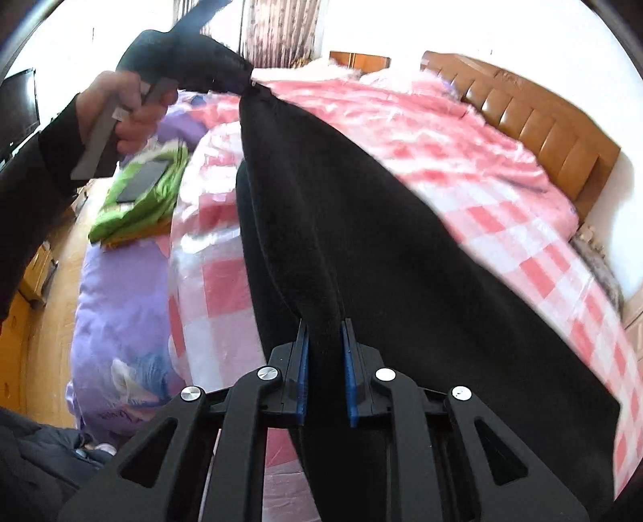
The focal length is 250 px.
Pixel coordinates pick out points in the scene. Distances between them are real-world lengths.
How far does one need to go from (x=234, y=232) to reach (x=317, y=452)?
205mm

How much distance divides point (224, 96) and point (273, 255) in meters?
0.789

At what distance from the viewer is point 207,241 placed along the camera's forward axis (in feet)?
0.734

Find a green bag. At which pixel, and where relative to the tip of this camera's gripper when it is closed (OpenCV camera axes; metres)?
(140, 188), offset (-0.358, -0.189, 0.242)

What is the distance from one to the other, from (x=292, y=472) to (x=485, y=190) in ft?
1.573

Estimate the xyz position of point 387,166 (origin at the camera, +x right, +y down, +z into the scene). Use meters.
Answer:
(0.101, -0.158, 0.361)

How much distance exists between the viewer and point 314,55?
10.013 ft

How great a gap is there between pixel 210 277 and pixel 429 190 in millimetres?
306

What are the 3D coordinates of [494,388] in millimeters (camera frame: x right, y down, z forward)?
(110, 78, 118)

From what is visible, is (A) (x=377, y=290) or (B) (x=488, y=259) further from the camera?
(B) (x=488, y=259)

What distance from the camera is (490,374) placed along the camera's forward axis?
0.407 ft

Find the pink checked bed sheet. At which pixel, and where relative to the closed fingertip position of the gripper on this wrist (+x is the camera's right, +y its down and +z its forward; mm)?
[522,224], offset (328, -106, 179)

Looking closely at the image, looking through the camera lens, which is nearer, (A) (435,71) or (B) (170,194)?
(B) (170,194)

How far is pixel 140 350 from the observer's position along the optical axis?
8.61 inches

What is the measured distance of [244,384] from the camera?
6.9 centimetres

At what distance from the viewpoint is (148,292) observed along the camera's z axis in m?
0.270

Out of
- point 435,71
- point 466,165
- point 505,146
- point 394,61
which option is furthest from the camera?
point 394,61

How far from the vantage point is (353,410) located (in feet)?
0.210

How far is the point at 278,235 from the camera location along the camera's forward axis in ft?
0.461
